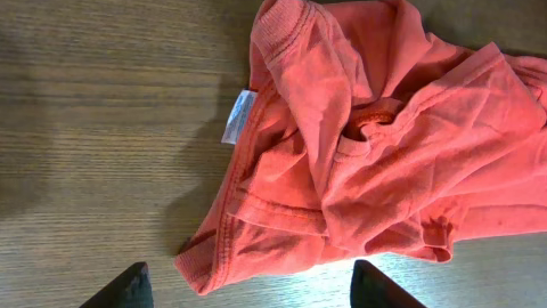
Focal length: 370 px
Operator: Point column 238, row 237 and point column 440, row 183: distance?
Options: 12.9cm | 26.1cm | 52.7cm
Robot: 12.9cm
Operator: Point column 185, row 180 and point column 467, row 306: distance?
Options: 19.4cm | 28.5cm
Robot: 28.5cm
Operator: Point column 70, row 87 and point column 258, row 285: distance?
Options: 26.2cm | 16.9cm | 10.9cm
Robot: 16.9cm
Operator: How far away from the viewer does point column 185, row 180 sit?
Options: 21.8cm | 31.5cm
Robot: 21.8cm
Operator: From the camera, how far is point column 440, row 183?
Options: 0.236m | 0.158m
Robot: 0.236m
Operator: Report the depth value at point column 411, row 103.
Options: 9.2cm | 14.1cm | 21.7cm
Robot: 21.7cm
